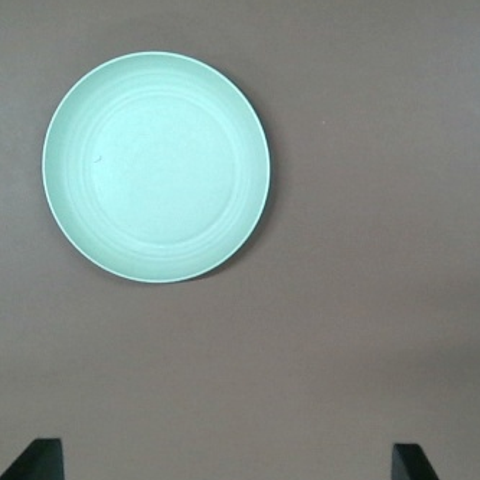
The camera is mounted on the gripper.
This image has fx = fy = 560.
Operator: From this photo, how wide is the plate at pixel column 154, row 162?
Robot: 226 mm.
